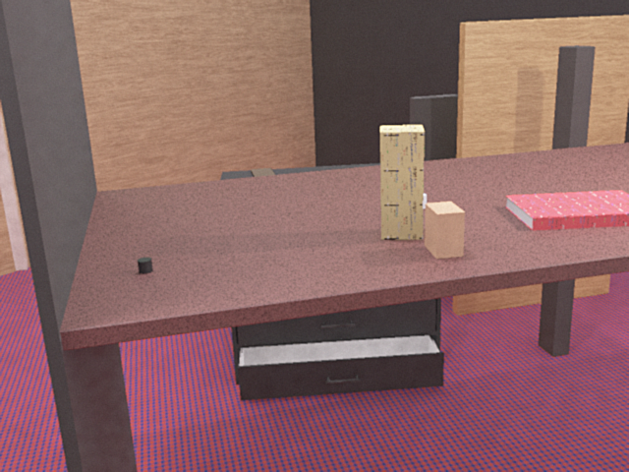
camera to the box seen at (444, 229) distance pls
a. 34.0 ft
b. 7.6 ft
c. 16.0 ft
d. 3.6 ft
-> d.
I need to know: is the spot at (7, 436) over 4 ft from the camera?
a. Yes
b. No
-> a.
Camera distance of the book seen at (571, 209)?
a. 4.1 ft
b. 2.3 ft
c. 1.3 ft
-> a.
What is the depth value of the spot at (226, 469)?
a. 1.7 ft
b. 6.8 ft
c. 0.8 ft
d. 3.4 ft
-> b.
